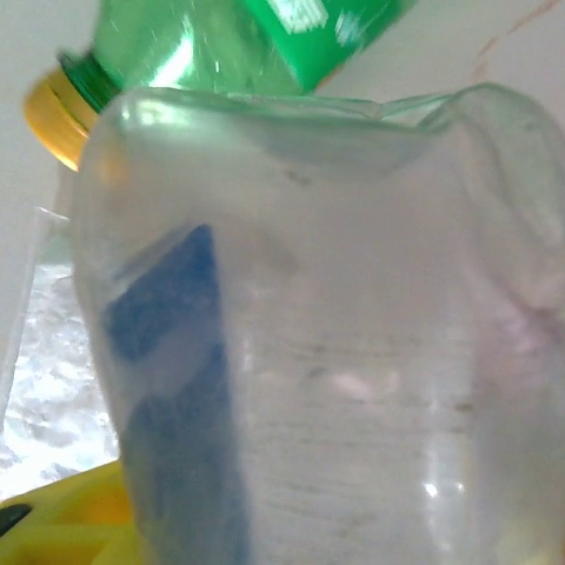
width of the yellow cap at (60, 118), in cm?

1.9cm

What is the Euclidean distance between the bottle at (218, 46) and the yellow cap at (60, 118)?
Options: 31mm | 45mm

45mm

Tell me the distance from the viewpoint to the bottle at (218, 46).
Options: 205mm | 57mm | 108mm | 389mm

108mm

